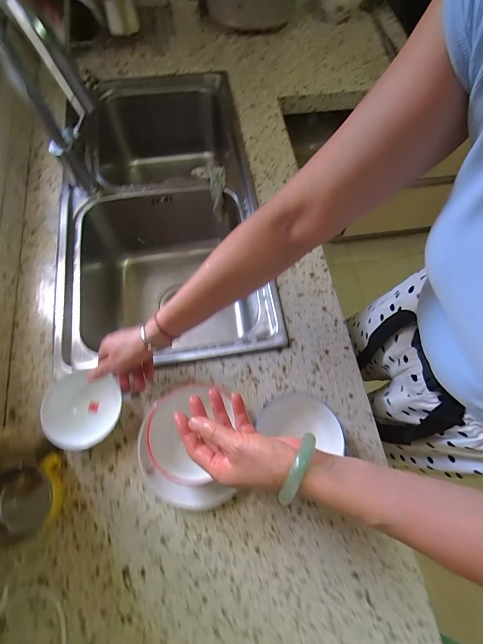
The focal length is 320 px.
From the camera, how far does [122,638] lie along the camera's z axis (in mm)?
403

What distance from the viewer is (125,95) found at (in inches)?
31.09

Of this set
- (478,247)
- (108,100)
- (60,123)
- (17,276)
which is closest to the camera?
(478,247)

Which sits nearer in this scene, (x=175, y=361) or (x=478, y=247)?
(x=478, y=247)

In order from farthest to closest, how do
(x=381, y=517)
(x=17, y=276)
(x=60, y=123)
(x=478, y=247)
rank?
(x=60, y=123) → (x=17, y=276) → (x=381, y=517) → (x=478, y=247)

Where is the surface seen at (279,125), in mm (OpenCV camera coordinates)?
(91, -466, 759)

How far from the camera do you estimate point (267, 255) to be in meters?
0.37

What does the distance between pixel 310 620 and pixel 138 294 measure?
720mm

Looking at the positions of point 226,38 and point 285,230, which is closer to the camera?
point 285,230

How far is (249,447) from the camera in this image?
11.49 inches

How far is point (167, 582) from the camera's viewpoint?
0.43m

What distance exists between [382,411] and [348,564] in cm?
24.4

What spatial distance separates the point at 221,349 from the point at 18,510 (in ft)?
1.23

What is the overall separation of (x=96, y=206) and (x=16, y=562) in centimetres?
62.0

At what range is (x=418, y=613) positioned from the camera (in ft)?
1.38

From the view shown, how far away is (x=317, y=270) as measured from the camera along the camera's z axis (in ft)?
2.01

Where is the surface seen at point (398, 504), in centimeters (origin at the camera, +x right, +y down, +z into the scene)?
(13.5, 15.7, 26.9)

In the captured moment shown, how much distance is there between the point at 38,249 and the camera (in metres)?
0.62

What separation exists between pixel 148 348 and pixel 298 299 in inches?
11.63

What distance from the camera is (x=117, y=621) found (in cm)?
41.0

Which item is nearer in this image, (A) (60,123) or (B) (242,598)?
(B) (242,598)

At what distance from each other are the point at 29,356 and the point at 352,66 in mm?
1043

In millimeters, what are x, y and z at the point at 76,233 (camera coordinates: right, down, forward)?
(-340, -182, 658)
